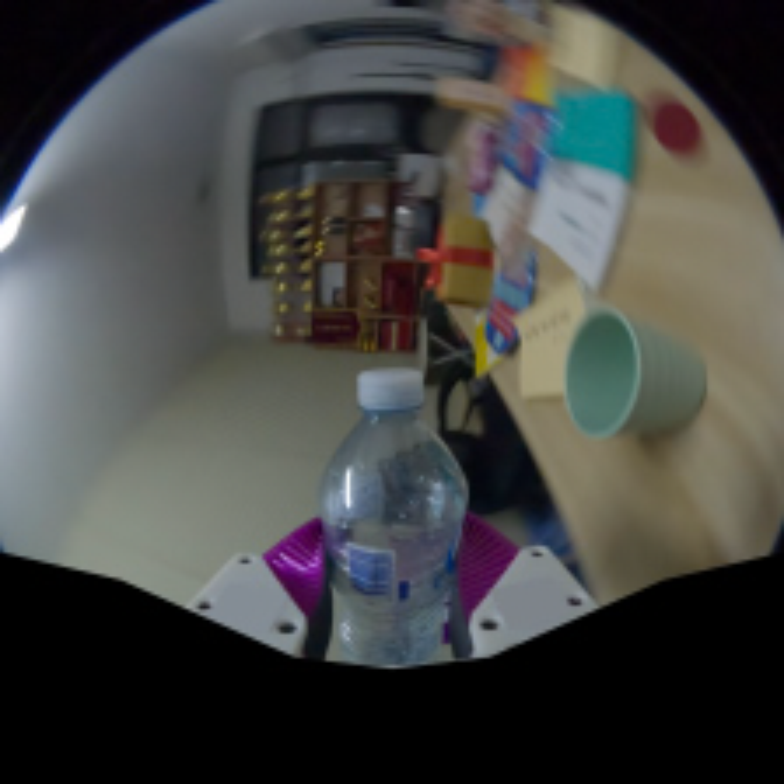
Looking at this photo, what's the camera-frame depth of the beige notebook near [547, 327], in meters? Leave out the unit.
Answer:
0.385
